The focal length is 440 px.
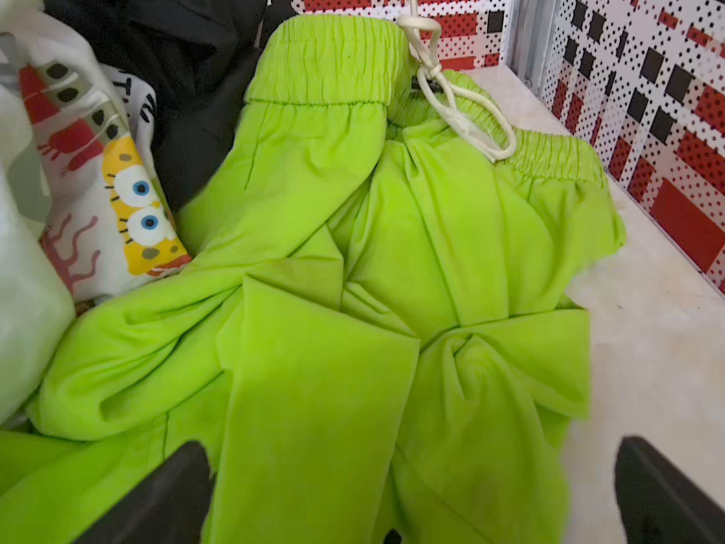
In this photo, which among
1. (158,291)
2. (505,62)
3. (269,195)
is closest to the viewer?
(158,291)

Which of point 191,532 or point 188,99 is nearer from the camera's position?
point 191,532

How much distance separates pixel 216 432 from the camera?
0.188m

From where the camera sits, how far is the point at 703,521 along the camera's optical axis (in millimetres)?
68

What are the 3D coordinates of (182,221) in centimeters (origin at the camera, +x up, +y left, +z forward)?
(3.0, 10.3, 26.8)

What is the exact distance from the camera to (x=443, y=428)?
0.180 metres

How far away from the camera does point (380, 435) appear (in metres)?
0.172

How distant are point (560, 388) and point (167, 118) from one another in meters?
0.245

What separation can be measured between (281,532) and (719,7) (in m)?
0.363

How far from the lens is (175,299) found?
0.204 meters

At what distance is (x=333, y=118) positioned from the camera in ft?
0.792

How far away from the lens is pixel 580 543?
178 millimetres

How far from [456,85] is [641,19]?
0.168 metres

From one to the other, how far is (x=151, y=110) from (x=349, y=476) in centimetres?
20.4

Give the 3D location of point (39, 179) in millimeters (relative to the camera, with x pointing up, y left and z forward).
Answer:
(34, 120, 178)

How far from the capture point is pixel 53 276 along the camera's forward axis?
0.182 metres

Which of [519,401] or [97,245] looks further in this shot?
[97,245]

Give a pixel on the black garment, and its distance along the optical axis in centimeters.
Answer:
[164, 16], 22.6 centimeters
